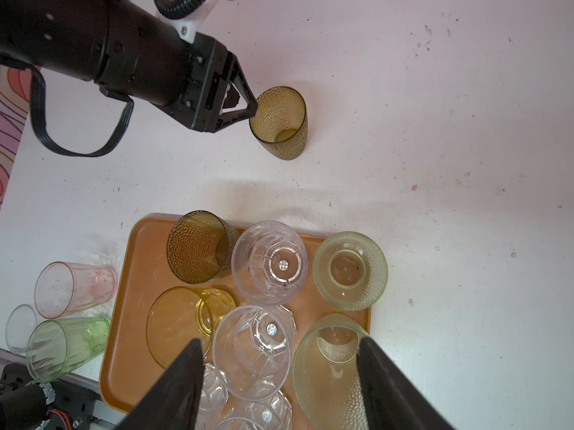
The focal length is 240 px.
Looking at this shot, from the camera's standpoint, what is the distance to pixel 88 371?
37.7 centimetres

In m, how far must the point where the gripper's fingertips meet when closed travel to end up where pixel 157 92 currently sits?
0.19

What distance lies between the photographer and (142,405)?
0.06 meters

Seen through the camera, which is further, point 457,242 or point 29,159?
point 29,159

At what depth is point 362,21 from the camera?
1.258 feet

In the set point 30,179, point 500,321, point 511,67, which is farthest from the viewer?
point 30,179

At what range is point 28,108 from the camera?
1.833 ft

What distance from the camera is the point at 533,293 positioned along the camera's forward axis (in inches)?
11.01

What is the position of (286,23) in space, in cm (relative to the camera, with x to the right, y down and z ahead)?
(-0.2, -30.8, 41.2)

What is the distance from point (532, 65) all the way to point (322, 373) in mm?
437

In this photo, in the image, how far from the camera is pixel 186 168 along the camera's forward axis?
403 millimetres

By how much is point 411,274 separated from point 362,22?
1.187 feet

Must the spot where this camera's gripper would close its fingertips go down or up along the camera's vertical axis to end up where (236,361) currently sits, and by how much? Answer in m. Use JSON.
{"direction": "down", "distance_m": 0.103}

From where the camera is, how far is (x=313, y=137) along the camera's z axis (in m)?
0.37

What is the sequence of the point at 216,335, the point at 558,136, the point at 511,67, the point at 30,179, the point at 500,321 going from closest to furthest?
the point at 216,335 → the point at 500,321 → the point at 558,136 → the point at 511,67 → the point at 30,179

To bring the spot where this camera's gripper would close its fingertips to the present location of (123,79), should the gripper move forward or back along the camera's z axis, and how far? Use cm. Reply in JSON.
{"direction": "forward", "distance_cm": 6.7}

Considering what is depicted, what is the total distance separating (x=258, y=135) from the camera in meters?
0.31

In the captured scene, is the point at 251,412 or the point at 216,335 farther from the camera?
the point at 251,412

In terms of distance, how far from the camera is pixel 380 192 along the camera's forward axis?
13.07 inches

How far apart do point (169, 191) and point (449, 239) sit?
41.7cm

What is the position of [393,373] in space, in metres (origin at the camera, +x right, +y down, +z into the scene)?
(0.032, 0.044, 0.073)

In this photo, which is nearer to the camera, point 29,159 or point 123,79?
point 123,79

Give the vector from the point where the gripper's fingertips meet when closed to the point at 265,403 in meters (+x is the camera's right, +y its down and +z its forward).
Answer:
(-0.022, 0.170, 0.205)

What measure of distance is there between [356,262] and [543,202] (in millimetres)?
220

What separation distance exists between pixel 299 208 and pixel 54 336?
0.38 meters

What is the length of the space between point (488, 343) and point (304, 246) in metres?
0.23

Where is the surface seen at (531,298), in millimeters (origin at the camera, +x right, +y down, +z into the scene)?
(270, 87, 279)
